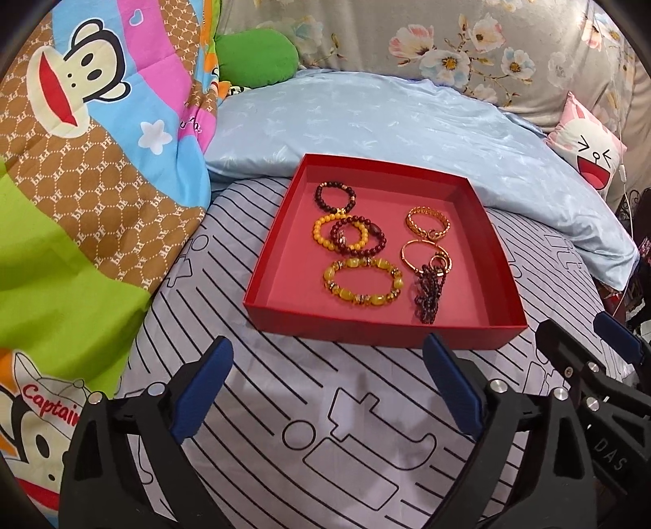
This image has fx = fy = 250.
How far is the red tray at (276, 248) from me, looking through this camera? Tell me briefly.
Looks like 24.4 centimeters.
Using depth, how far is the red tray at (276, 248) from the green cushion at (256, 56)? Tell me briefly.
About 80.3 centimeters, straight-line.
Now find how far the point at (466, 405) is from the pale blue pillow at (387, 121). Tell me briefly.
Roughly 53.2 centimeters.
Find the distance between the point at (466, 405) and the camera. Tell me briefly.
It's 6.6 centimeters away.
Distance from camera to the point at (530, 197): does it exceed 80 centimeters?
no
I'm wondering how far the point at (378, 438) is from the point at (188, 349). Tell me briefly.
Estimated: 17.8 centimeters.
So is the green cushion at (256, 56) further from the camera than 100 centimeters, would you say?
no
